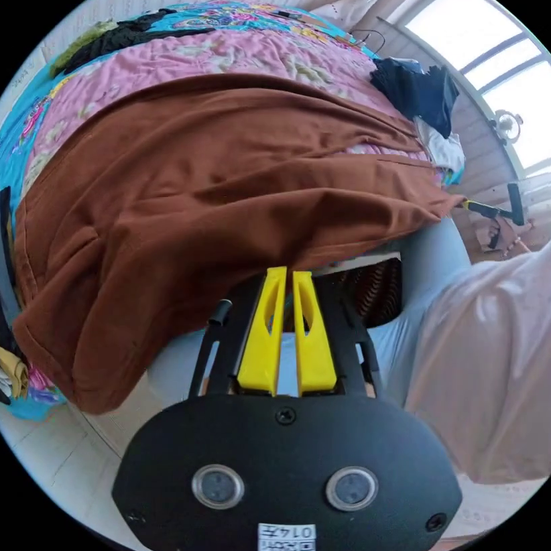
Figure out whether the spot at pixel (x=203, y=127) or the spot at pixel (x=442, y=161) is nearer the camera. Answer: spot at pixel (x=203, y=127)
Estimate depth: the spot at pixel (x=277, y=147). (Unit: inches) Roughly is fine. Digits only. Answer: 12
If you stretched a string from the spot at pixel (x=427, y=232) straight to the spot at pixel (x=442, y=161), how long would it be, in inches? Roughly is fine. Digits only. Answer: 18
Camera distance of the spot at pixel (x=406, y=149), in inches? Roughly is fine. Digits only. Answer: 17
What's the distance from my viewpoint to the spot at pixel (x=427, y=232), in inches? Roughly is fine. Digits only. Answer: 16
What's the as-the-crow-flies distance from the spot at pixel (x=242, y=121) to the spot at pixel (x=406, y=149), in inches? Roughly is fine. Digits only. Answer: 21
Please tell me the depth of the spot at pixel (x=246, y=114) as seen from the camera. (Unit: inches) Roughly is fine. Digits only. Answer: 11
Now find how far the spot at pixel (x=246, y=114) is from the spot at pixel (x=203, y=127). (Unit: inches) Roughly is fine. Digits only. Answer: 4
